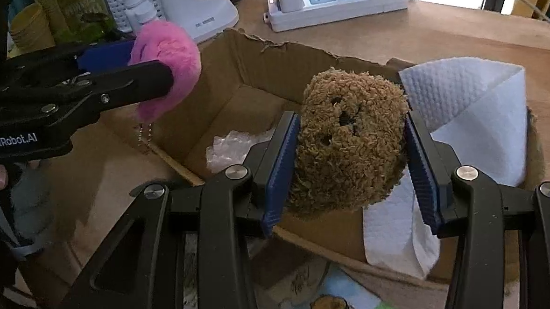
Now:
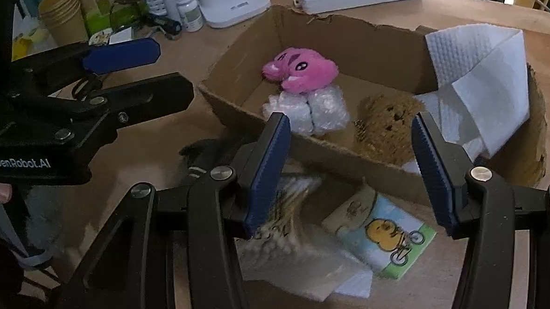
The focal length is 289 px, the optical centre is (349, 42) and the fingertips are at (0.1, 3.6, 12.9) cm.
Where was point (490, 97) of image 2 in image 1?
[477, 150]
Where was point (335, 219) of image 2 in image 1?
[279, 290]
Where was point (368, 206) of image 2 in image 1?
[316, 279]
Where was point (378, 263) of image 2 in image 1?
out of view
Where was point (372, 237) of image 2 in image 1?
out of view
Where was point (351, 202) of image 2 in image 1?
[297, 274]
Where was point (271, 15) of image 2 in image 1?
[223, 39]
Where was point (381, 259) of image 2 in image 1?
out of view
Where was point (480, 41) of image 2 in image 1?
[468, 80]
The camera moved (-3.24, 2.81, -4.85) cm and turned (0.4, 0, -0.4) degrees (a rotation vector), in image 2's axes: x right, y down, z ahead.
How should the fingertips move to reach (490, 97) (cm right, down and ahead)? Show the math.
Match in image 1: (477, 150)
Lens distortion: too large to triangulate
Depth ≈ 20.9 cm
Right of the camera ≈ 11.3 cm
Down from the camera ≈ 4.4 cm
Offset = (right, down, depth) − fingertips = (11.3, 4.4, 20.9) − (0.1, 3.6, 12.9) = (11.2, 0.8, 8.0) cm
Would closing now pinch that exact spot? no
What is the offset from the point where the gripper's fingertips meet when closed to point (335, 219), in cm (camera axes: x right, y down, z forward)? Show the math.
Match in image 1: (279, 290)
Lens distortion: too large to triangulate
Depth ≈ 16.3 cm
Right of the camera ≈ -0.9 cm
Down from the camera ≈ 11.6 cm
Offset = (right, down, depth) − fingertips = (-0.9, 11.6, 16.3) − (0.1, 3.6, 12.9) = (-1.0, 8.0, 3.4) cm
Would closing now pinch that exact spot? no
